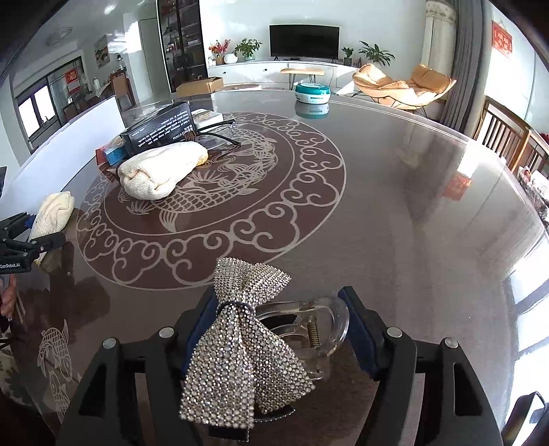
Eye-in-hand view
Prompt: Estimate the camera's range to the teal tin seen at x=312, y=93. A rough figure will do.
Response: About 35 cm

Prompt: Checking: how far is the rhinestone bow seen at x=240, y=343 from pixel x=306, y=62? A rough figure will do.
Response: About 280 cm

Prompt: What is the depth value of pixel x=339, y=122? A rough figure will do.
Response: About 30 cm

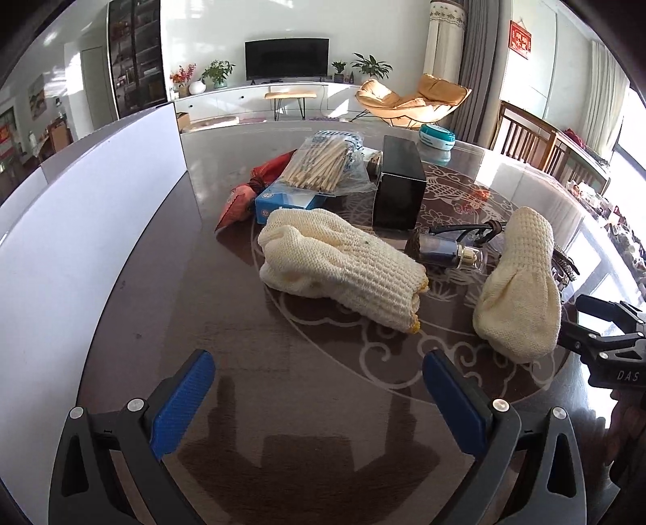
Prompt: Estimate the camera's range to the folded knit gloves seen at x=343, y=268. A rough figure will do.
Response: About 12 cm

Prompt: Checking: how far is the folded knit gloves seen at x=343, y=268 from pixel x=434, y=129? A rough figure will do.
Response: About 42 cm

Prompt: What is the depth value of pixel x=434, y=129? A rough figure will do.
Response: About 36 cm

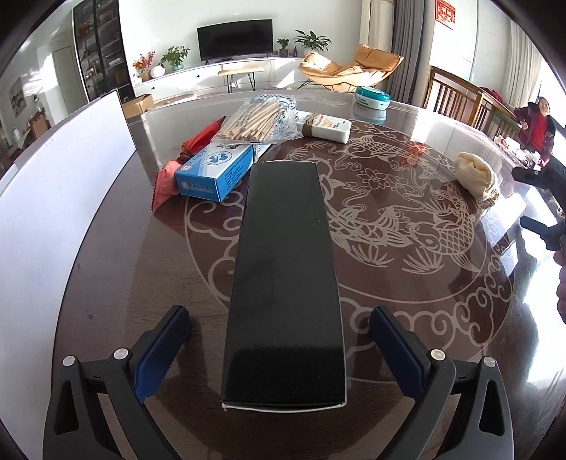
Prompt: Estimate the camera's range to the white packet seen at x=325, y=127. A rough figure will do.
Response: About 22 cm

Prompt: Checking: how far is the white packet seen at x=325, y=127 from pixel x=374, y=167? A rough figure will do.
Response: About 7 cm

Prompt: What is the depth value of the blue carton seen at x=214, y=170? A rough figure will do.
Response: About 14 cm

